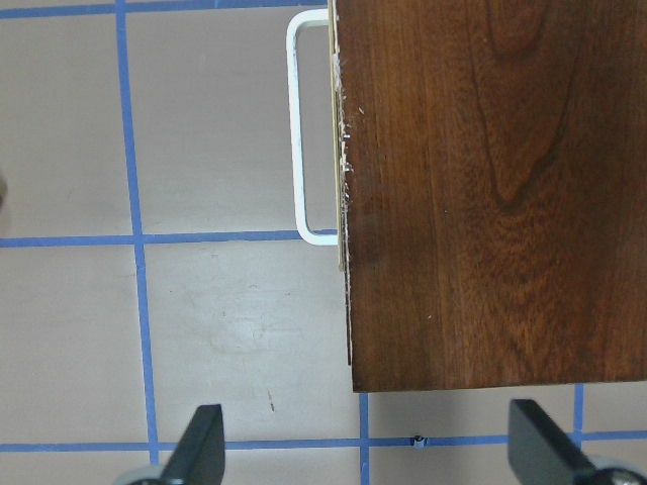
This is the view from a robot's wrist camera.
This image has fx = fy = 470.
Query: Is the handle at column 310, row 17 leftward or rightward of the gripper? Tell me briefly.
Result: From what I can see, left.
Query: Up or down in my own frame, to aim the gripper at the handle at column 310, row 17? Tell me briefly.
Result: Move up.
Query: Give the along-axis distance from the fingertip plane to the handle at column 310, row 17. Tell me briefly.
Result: That'd be 19.3 centimetres.
